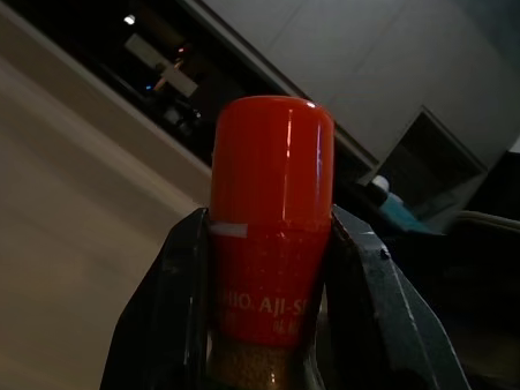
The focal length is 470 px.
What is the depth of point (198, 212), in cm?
10.3
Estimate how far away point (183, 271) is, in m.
0.08
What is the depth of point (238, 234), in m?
0.09
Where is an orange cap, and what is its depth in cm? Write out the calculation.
Position in the image: (273, 147)
Edge pixels: (269, 225), (278, 97)
Apparent size = sqrt((278 - 269)^2 + (225 - 97)^2) = 128 px
Actual size: about 2.6 cm
Distance = focal length * actual size / apparent size = 470 * 2.6 / 128 = 9.5 cm
